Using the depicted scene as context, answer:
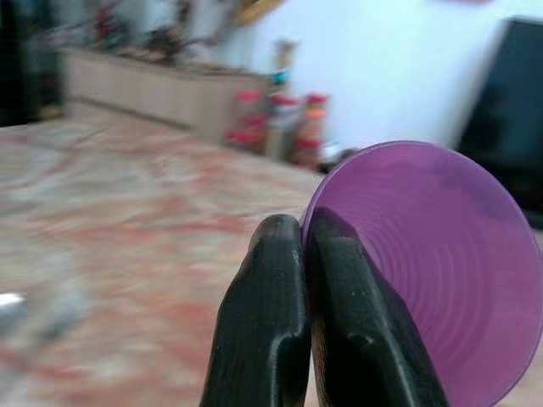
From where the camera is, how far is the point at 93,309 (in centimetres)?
35.4

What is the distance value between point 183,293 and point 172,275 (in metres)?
0.035

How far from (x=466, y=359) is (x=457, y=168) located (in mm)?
59

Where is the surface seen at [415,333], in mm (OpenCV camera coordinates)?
(24, 23, 61)

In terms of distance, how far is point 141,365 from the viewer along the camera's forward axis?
1.009 ft

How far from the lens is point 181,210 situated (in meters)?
0.590

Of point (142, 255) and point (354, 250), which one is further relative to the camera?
point (142, 255)

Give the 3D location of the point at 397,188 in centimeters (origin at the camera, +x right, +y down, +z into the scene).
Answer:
(4.3, -0.6, 12.3)

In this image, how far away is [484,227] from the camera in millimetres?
116

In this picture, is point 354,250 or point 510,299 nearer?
point 354,250

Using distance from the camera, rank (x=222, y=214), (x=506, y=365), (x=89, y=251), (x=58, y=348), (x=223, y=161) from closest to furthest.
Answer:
(x=506, y=365)
(x=58, y=348)
(x=89, y=251)
(x=222, y=214)
(x=223, y=161)

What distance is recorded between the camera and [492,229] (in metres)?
0.114

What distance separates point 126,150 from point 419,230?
833 mm

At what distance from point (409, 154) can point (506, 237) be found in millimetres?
41

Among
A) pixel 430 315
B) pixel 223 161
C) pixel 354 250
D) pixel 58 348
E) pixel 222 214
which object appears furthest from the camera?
pixel 223 161

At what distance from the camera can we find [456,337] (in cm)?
11.1

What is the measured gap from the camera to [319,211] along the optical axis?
9.2 centimetres

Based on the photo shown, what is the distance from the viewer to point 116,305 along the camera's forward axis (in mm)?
363

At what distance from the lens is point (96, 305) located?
0.359 metres

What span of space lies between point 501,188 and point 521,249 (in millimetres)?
20

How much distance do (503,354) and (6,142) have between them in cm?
102.5

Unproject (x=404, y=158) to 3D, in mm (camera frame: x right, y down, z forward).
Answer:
(42, -15, 113)

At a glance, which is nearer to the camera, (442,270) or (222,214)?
(442,270)
